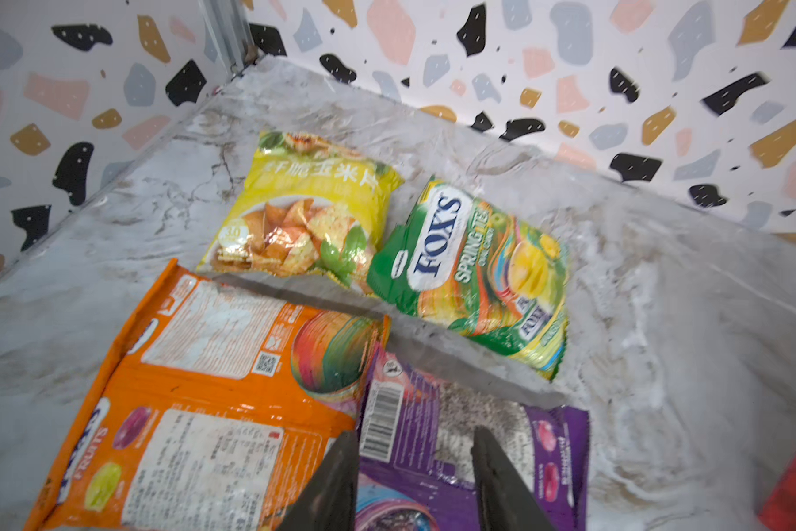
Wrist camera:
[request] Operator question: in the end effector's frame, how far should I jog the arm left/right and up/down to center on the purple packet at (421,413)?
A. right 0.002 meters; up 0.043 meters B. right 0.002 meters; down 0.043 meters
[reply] B. right 0.002 meters; down 0.043 meters
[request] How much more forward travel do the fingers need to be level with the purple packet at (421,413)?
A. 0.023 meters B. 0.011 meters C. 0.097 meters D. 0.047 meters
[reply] D. 0.047 meters
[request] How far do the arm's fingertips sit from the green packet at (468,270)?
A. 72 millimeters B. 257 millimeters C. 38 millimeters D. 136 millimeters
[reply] D. 136 millimeters
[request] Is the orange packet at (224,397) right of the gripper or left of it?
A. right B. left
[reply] B. left
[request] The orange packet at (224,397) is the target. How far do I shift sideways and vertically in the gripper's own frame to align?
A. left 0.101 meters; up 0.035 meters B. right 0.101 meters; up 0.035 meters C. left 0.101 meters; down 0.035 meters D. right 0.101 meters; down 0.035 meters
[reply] C. left 0.101 meters; down 0.035 meters
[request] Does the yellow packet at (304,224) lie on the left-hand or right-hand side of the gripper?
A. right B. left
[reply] B. left
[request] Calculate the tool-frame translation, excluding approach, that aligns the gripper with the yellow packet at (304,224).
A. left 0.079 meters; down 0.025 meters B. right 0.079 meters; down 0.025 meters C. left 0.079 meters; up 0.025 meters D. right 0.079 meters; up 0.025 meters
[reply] C. left 0.079 meters; up 0.025 meters
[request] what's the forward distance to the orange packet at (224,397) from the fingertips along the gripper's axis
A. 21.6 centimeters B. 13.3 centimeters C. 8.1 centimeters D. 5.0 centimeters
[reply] D. 5.0 centimeters
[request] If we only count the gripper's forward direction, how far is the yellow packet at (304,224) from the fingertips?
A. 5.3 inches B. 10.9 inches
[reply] A. 5.3 inches
